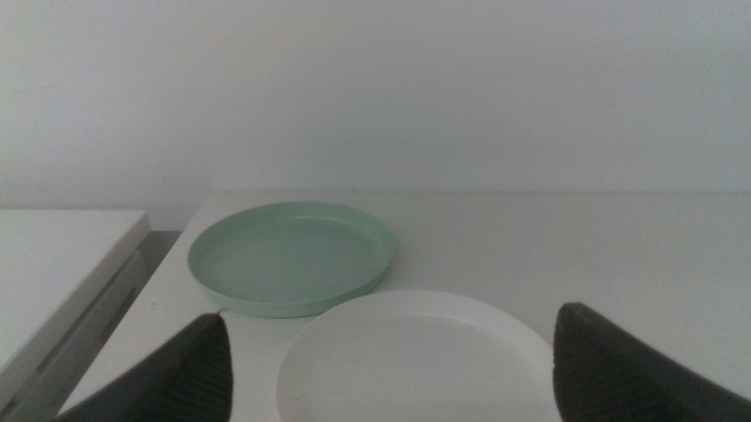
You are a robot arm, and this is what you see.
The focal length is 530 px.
Q: Determine the axial distance between the fingertips and the green bowl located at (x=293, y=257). Answer in a sentence.
A: To be level with the green bowl, the gripper must still advance 348 millimetres.
Q: how far left-right is the green bowl relative to the hand
Answer in a sentence.
A: Compared with the fingertips, the green bowl sits off to the side by 80 millimetres left.
